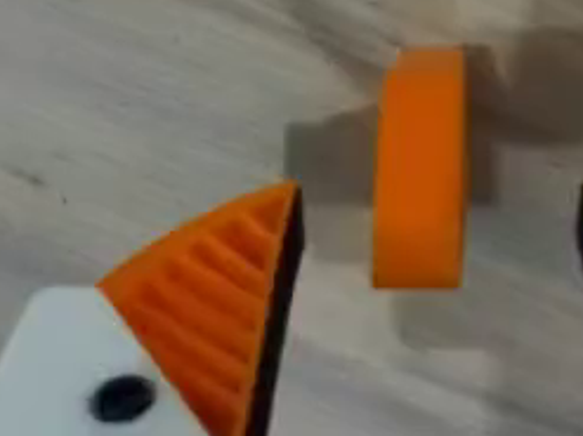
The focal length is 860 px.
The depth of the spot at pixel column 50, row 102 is 29 cm.
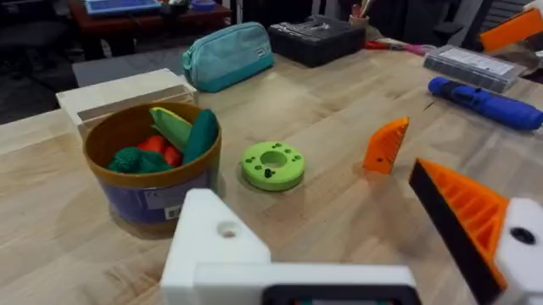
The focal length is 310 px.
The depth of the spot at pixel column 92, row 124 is 44 cm.
